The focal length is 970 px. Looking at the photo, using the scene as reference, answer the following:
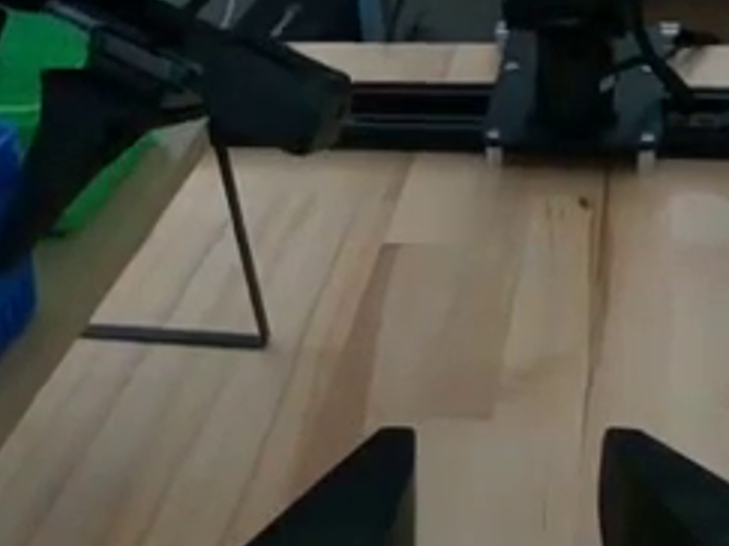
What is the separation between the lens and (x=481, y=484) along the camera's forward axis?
46.9 centimetres

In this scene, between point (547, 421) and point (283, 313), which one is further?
point (283, 313)

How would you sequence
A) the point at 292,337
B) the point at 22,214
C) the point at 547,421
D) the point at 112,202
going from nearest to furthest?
the point at 22,214
the point at 112,202
the point at 547,421
the point at 292,337

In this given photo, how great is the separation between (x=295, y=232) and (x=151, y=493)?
0.744 ft

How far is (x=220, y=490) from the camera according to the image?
488 millimetres

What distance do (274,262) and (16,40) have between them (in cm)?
22.7

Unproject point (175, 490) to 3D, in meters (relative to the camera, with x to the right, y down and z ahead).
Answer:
(-0.094, 0.109, 0.490)

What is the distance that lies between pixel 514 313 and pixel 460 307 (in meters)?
0.03

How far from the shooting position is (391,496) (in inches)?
3.38

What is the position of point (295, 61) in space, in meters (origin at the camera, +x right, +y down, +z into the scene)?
(-0.018, -0.056, 0.262)

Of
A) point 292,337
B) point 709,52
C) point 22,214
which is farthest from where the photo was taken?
point 709,52

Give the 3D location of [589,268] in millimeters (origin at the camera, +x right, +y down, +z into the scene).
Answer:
(140, -3, 595)

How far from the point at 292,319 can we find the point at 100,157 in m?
0.31

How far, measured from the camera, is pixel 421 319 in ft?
1.89

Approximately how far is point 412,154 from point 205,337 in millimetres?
233

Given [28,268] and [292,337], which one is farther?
[292,337]

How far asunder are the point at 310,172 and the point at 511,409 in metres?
0.28

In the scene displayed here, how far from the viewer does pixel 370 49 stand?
2.855 feet

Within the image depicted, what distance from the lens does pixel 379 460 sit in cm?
9.6

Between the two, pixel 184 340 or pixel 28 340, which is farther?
pixel 184 340

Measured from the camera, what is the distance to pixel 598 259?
23.69 inches

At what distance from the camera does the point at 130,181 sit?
1.461 ft

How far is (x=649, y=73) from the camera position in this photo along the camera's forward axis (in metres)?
0.72
